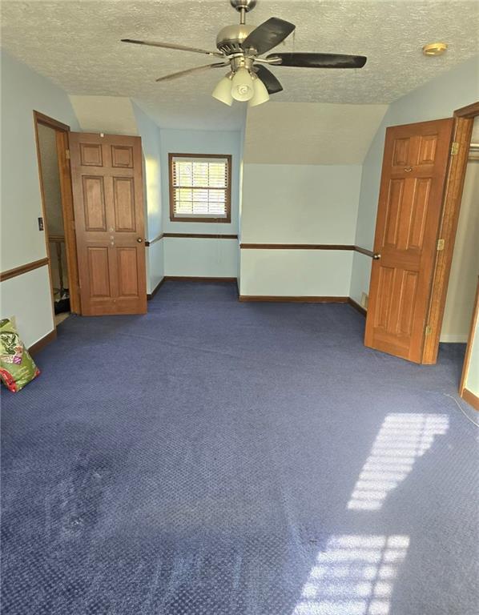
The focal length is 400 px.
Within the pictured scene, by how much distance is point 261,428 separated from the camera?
256 cm

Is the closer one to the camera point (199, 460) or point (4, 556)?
point (4, 556)

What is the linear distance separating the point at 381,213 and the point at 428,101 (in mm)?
1002

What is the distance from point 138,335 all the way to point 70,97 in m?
2.64

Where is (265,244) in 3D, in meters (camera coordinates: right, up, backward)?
(0.36, 0.86, -5.45)

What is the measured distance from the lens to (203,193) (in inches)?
263

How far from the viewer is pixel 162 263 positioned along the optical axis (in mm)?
6680

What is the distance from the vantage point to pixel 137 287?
4848 millimetres

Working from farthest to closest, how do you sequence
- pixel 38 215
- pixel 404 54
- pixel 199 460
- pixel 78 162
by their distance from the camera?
1. pixel 78 162
2. pixel 38 215
3. pixel 404 54
4. pixel 199 460

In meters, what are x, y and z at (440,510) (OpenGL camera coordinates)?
(0.96, -0.97, -1.91)

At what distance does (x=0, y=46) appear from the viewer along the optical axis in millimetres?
2848

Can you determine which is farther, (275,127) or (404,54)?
(275,127)

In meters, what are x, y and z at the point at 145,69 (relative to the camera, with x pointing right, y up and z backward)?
(-0.78, 1.98, -3.31)

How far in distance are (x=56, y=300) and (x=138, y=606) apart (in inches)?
164

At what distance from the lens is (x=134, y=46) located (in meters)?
2.80

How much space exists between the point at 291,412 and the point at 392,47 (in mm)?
2579

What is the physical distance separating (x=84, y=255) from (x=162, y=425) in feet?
9.26

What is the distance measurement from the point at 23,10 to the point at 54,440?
2492 mm

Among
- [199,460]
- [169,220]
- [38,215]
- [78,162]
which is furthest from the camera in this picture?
[169,220]

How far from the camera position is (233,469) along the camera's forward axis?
7.11ft

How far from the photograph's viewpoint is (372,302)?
3.91 metres

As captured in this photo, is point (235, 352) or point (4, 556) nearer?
point (4, 556)

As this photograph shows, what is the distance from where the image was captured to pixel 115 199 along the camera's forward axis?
4.58 meters
